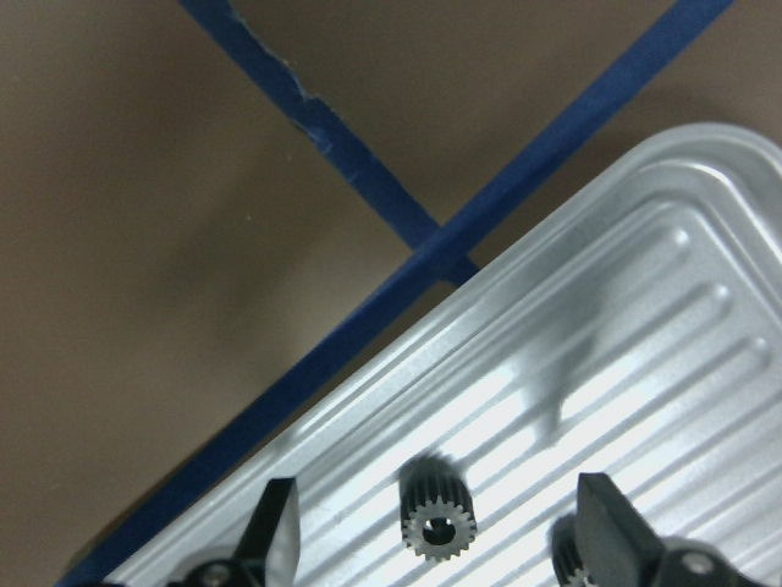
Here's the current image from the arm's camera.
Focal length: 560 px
### Would it be wrong to say the part of the ribbed metal tray at <635, 307> is in the right half of the picture?
No

### Which way, left or right, should the ribbed metal tray at <635, 307> be pushed, as seen from the camera, to bring it to the middle of the picture?
Left

